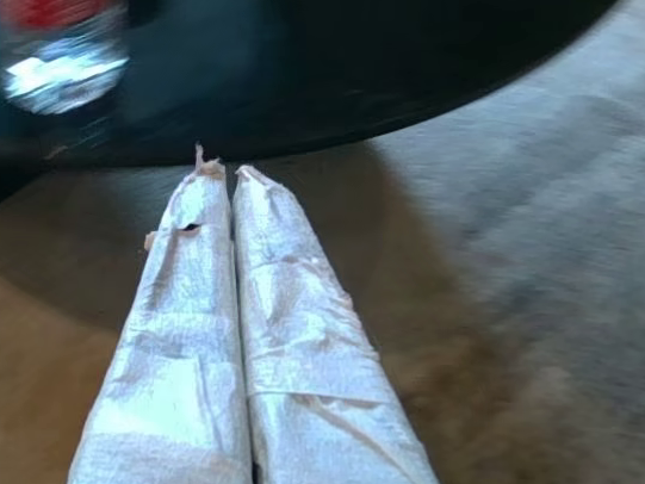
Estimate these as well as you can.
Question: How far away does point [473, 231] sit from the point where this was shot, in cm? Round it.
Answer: 97

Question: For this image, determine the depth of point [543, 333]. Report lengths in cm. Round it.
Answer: 91

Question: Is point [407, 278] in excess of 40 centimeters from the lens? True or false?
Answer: true

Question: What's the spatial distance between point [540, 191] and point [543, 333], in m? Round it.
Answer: 0.20

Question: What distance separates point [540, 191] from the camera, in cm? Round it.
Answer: 102

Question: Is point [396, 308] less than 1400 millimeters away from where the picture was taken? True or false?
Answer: true

